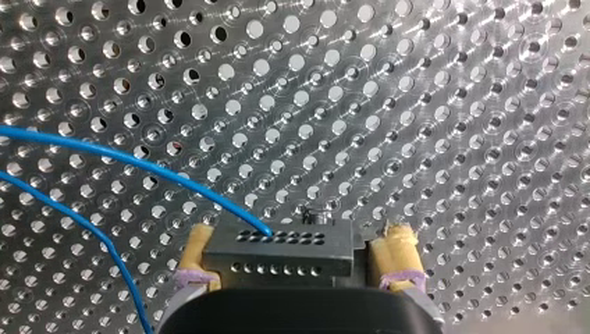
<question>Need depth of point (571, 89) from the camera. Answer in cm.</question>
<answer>About 25.1 cm.</answer>
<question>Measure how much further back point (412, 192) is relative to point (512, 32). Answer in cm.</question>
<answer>About 3.6 cm.</answer>
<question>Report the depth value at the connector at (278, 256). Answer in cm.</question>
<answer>About 11.1 cm.</answer>
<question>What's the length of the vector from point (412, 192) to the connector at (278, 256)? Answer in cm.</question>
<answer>About 18.2 cm.</answer>
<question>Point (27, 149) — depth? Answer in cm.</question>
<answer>About 25.0 cm.</answer>
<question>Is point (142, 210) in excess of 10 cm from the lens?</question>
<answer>Yep.</answer>
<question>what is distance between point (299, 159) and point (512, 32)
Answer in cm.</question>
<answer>About 14.2 cm.</answer>
